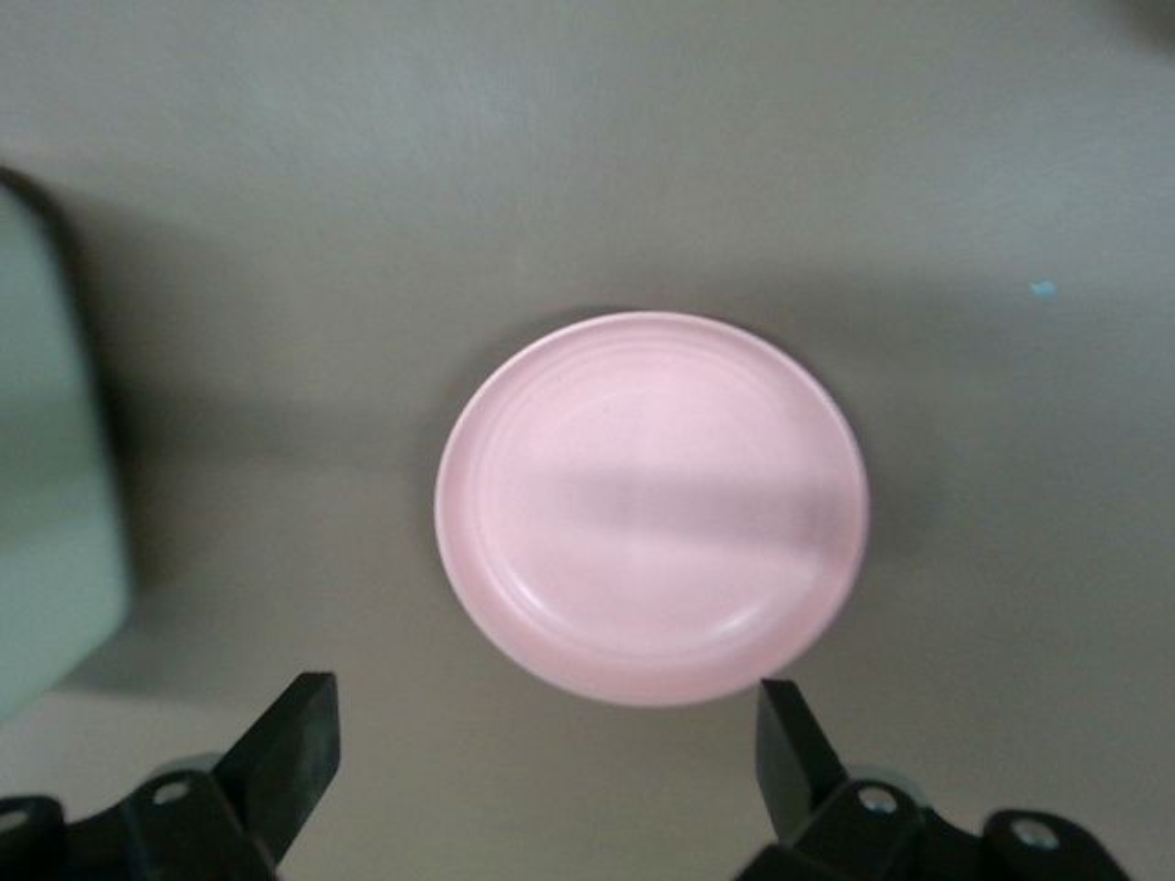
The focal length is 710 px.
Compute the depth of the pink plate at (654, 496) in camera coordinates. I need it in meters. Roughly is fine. Around 0.35 meters.
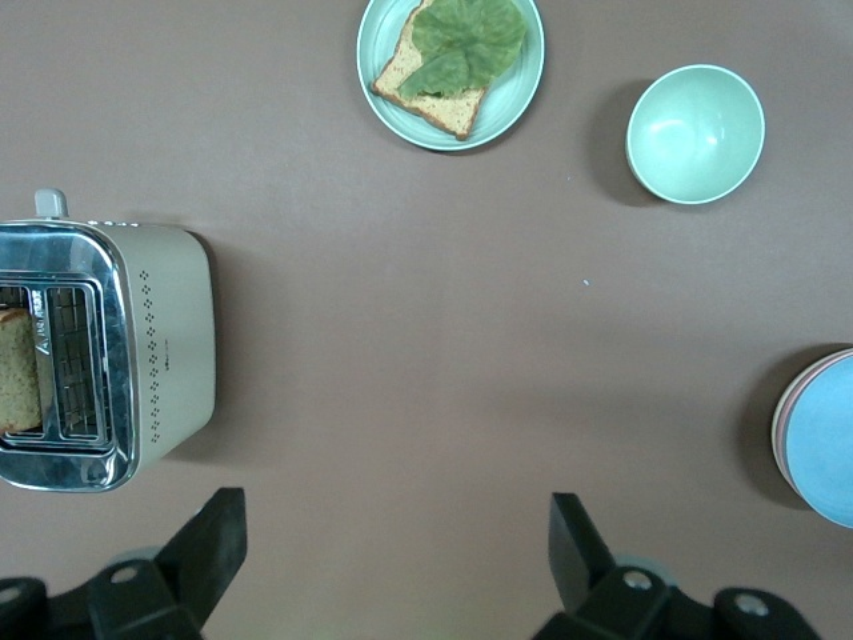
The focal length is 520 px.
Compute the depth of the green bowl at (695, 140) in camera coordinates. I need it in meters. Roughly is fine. Around 0.55 meters.
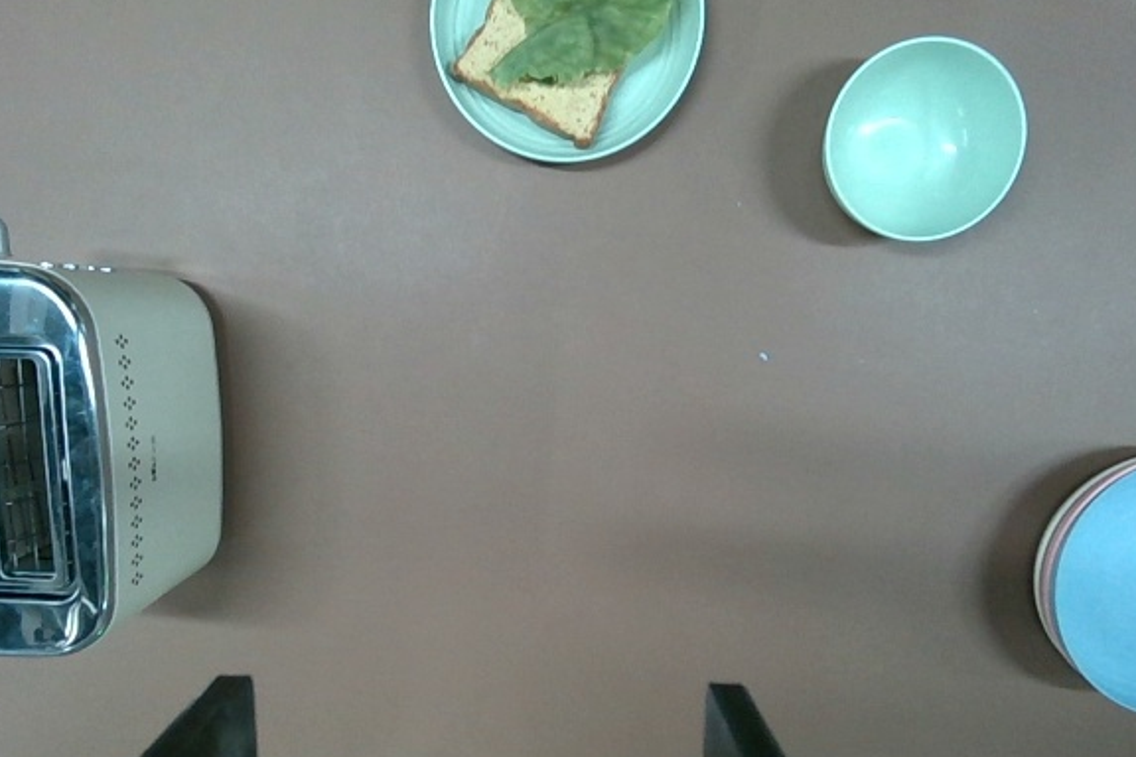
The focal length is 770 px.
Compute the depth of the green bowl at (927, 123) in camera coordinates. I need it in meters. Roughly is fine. Around 0.55 meters.
